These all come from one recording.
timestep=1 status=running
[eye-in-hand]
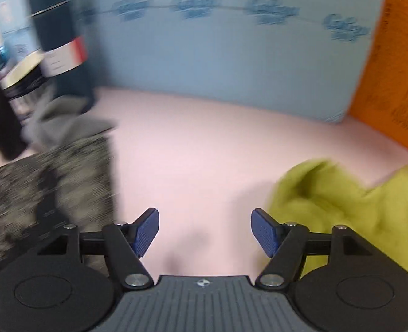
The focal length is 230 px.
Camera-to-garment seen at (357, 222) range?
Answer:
Roughly 174 millimetres.
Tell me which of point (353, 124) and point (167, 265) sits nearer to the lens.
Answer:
Closer: point (167, 265)
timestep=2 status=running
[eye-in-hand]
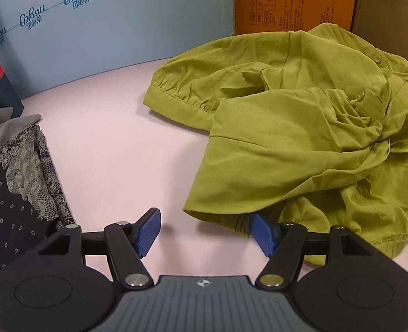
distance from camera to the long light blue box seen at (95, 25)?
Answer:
I'd estimate 260 millimetres.
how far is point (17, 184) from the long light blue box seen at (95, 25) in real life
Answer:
The distance is about 241 millimetres.
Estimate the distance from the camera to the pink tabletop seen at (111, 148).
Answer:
About 229 millimetres from the camera.
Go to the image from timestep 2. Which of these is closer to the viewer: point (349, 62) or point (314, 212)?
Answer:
I'd say point (314, 212).
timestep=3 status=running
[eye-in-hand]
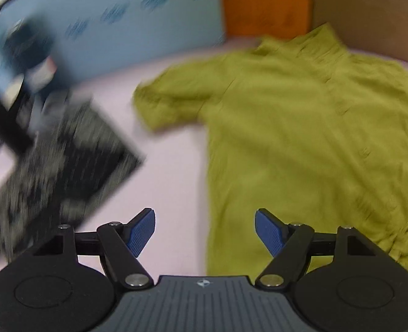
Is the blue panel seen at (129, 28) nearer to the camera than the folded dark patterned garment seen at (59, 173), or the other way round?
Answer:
The folded dark patterned garment, I think.
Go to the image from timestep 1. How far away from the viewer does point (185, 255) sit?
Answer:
Estimated at 191 millimetres.
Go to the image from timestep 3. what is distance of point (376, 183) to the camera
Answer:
About 243 millimetres from the camera.
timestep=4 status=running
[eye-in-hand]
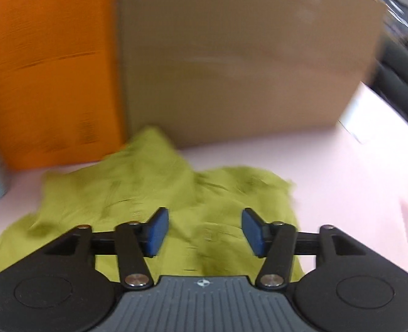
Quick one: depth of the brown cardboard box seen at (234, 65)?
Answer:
243 millimetres from the camera.
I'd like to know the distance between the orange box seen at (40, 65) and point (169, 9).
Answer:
approx 137 millimetres
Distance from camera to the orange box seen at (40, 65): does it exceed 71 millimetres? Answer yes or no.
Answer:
Yes
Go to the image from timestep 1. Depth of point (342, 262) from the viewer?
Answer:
The camera is 62 millimetres from point (342, 262).
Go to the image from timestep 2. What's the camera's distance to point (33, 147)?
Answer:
214 millimetres or so.
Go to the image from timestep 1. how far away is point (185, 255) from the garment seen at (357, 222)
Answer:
Somewhere around 161 millimetres.
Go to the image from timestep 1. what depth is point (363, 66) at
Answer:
Around 221 millimetres.
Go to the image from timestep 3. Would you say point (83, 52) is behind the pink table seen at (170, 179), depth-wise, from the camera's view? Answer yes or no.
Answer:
Yes
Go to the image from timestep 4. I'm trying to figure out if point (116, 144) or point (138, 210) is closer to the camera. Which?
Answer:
Pretty sure it's point (138, 210).
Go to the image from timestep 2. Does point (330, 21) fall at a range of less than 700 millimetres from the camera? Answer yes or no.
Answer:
Yes
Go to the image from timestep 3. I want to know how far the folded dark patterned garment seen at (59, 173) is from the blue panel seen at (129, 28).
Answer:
My estimate is 314 millimetres.
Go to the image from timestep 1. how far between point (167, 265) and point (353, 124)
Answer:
That's roughly 310 millimetres.
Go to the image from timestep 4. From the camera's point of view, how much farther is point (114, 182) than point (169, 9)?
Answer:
My estimate is 93 millimetres.
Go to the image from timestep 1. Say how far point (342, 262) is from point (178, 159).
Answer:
Estimated: 211 millimetres.
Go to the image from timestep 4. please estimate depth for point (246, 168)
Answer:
286 millimetres.
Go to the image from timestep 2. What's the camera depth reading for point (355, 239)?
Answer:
Roughly 77 millimetres.
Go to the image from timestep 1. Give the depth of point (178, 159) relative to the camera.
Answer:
Close to 256 millimetres.
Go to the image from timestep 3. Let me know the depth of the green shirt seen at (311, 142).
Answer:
Approximately 284 millimetres.
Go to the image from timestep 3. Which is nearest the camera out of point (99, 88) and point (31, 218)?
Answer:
The nearer one is point (31, 218).
